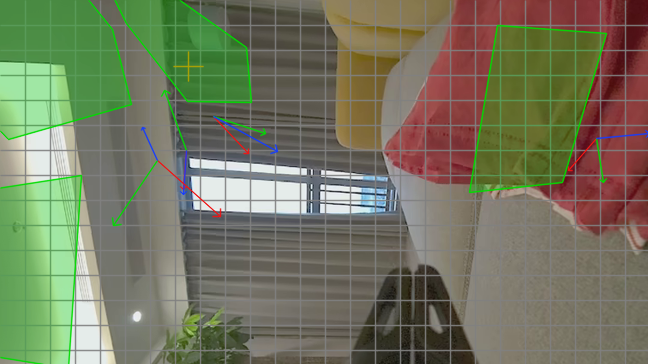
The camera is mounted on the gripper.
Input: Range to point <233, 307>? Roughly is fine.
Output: roughly 14 ft
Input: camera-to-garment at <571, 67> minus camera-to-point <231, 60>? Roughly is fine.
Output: roughly -12 ft
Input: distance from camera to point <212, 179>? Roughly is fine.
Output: roughly 14 ft
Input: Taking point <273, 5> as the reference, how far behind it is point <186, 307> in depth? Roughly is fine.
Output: roughly 2 ft
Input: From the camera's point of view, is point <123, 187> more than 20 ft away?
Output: no
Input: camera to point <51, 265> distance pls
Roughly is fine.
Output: roughly 10 ft
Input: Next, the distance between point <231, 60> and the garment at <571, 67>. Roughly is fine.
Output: roughly 12 ft
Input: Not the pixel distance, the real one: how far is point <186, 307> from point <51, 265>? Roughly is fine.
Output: roughly 5 ft
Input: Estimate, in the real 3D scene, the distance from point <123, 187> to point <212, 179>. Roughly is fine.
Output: roughly 2 ft
